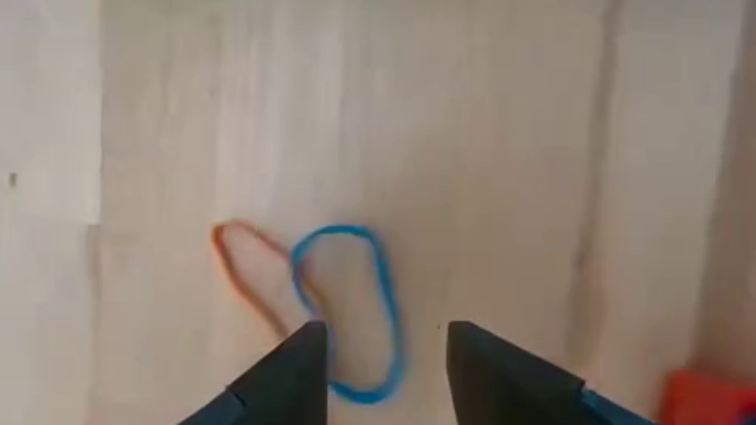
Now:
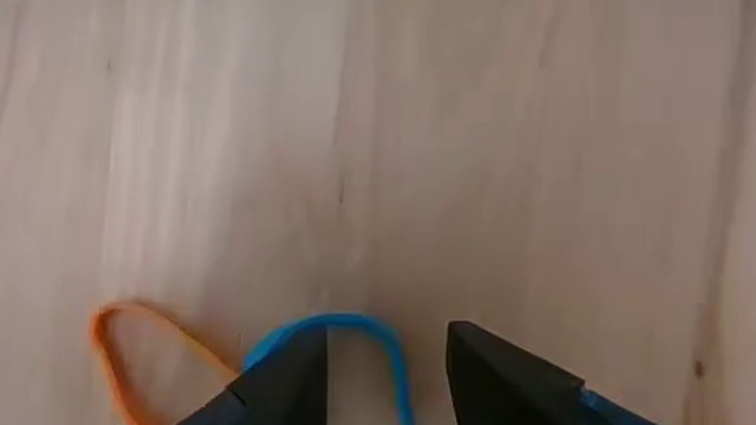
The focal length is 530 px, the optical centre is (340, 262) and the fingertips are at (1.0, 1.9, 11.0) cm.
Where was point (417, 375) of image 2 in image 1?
[394, 266]
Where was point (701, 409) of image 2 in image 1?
[583, 295]
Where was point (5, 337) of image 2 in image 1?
[170, 242]
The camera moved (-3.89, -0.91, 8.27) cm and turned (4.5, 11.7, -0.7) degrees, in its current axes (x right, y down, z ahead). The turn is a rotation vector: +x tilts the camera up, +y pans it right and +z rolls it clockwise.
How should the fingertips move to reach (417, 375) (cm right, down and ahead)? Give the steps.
Same point in image 1: (394, 266)
Lens distortion: small
With the camera's turn undone = (394, 266) rotated by (-4.5, -11.7, 0.7) degrees = (285, 308)
Disparity in x = 285 − 417 = -132 px
Pixels from centre = 285 − 340 = -55 px
Depth = (focal length × move right − pixels from centre × move ahead) ÷ disparity = (530 × (-3.89) − (-55) × 8.27) ÷ (-132) = (-2061.7 − (-454.85)) ÷ (-132) = -1606.85 ÷ (-132) = 12.2 cm
Right of the camera = (x − centre x) × depth ÷ focal length = (417 − 340) × 12.2 ÷ 530 = 1.8 cm
Down from the camera = (y − centre y) × depth ÷ focal length = (375 − 262) × 12.2 ÷ 530 = 2.6 cm
From the fingertips = (right, down, depth) − fingertips = (1.8, 2.6, 12.2) − (1.0, 1.9, 11.0) = (0.8, 0.7, 1.2) cm
Is that point where the fingertips would close? maybe
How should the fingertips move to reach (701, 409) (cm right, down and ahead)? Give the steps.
Same point in image 1: (583, 295)
Lens distortion: small
With the camera's turn undone = (583, 295) rotated by (-4.5, -11.7, 0.7) degrees = (462, 336)
Disparity in x = 462 − 701 = -239 px
Pixels from centre = 462 − 340 = 122 px
Depth = (focal length × move right − pixels from centre × move ahead) ÷ disparity = (530 × (-3.89) − 122 × 8.27) ÷ (-239) = (-2061.7 − 1008.94) ÷ (-239) = -3070.64 ÷ (-239) = 12.8 cm
Right of the camera ≈ 8.9 cm
Down from the camera ≈ 3.6 cm
From the fingertips = (right, down, depth) − fingertips = (8.9, 3.6, 12.8) − (1.0, 1.9, 11.0) = (7.9, 1.7, 1.8) cm
Is that point where the fingertips would close? no
